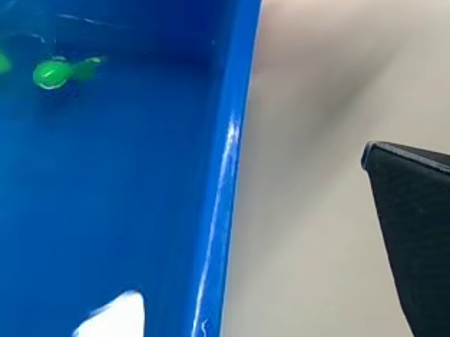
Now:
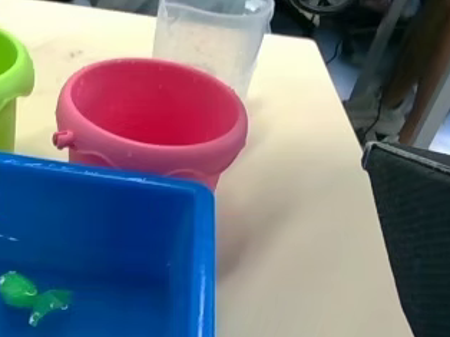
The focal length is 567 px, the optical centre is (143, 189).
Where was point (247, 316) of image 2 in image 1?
[288, 106]
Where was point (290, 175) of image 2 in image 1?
out of view
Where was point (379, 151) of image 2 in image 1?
on the gripper
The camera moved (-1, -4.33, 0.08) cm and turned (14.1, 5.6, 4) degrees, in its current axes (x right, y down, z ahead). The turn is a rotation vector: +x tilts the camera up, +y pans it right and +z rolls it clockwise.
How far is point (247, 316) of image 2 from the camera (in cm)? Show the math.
Same point in image 1: (288, 106)
Lens distortion: small
Without the rotation = (288, 106) rotated by (-14.1, -5.6, -4) degrees = (228, 239)
Shift in y = 239 − 316 = -77 px
Pixels from centre = 239 − 189 = 50 px
Depth = (focal length × move down − pixels from centre × move ahead) / shift = (567 × (-4.33) − 50 × 0.08) / (-77) = (-2455.11 − 4) / (-77) = -2459.11 / (-77) = 31.9 cm
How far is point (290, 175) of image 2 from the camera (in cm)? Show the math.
Same point in image 1: out of view, so can't triangulate
Depth ≈ 45.3 cm
